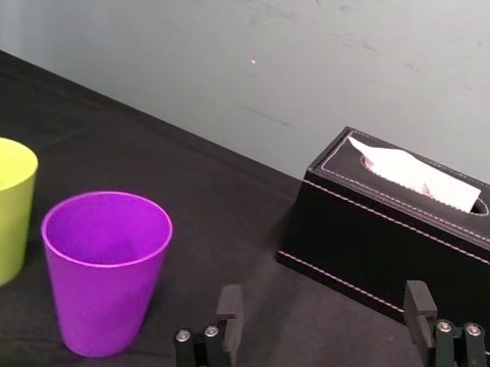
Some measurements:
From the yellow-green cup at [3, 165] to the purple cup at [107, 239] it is 3.4 in.
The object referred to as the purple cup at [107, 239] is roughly 3.7 in long.
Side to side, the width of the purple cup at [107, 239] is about 2.2 in.
